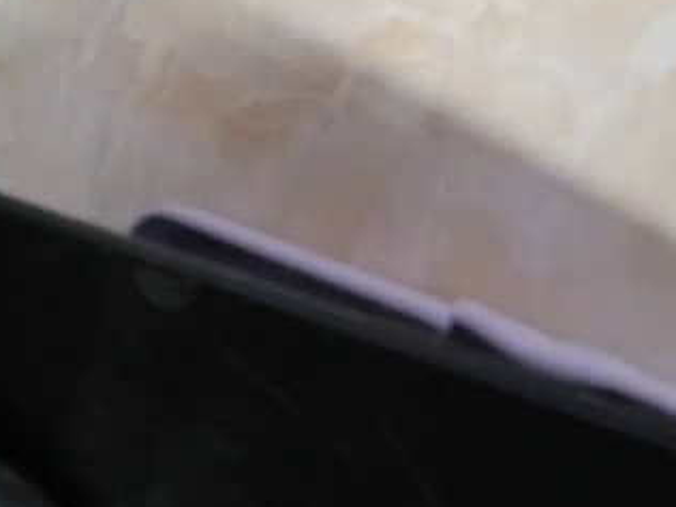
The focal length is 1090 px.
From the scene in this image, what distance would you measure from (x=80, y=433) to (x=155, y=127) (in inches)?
3.50

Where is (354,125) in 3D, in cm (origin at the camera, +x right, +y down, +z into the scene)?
(0.2, -2.0, 16.8)

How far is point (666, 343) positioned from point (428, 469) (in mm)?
32

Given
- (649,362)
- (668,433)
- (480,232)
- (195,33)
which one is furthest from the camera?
(195,33)

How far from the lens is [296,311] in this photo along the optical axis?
0.406ft

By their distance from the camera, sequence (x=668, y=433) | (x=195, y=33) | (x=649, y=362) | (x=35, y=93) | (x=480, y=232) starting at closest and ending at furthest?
(x=668, y=433) < (x=649, y=362) < (x=480, y=232) < (x=195, y=33) < (x=35, y=93)

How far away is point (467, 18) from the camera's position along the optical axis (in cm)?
15.5

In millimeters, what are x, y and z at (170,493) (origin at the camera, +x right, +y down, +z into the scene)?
(-20, 29, 128)

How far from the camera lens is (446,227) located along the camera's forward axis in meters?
0.151

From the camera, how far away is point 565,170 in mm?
137

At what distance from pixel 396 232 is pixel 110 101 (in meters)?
0.094

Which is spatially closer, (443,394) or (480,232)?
(443,394)

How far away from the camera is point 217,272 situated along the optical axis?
13.0 centimetres

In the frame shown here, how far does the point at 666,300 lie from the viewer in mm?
123

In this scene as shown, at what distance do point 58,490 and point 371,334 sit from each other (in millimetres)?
49

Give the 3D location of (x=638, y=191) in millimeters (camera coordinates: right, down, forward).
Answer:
(36, -8, 128)

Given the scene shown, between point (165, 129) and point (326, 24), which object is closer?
point (326, 24)

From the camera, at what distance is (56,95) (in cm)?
24.7

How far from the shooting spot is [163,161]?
207 millimetres

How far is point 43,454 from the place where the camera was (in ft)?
0.455

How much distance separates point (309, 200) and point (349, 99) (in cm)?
1.7
